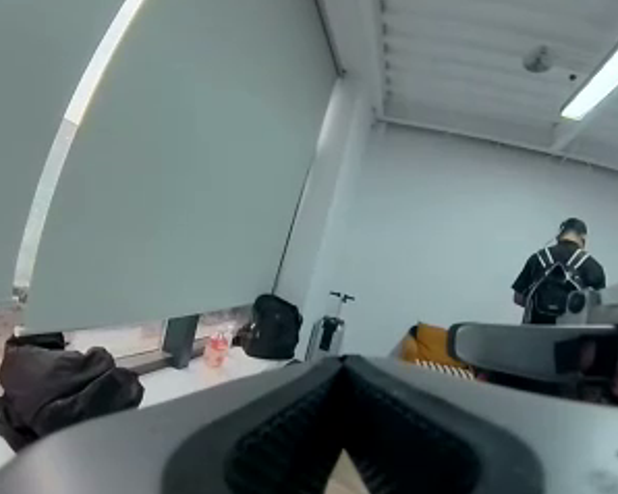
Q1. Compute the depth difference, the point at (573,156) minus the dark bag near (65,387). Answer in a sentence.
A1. The additional distance from the camera to the point at (573,156), beyond the dark bag near (65,387), is 187 centimeters.

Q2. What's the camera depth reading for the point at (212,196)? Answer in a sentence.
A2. The point at (212,196) appears at a camera distance of 128 centimeters.

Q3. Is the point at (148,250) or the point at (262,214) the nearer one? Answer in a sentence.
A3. The nearer to the camera, of the point at (148,250) and the point at (262,214), is the point at (148,250).

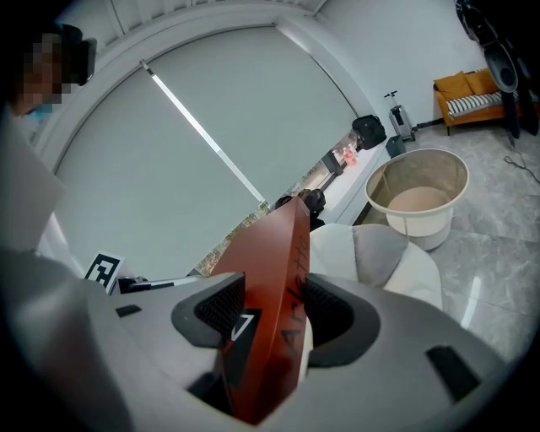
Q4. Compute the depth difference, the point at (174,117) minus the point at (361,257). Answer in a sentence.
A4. The additional distance from the camera to the point at (174,117), beyond the point at (361,257), is 12 centimeters.

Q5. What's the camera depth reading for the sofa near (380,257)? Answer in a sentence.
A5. The sofa near (380,257) appears at a camera distance of 46 centimeters.

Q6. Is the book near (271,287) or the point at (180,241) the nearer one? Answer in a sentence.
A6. The nearer to the camera, of the book near (271,287) and the point at (180,241), is the book near (271,287).

